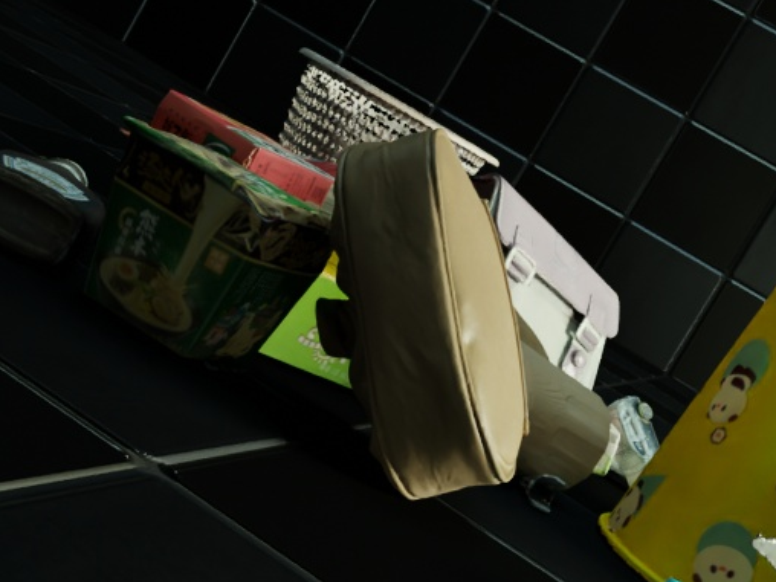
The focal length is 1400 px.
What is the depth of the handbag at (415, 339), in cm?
80.4
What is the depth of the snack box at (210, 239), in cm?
81.2
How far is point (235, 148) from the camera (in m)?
0.987
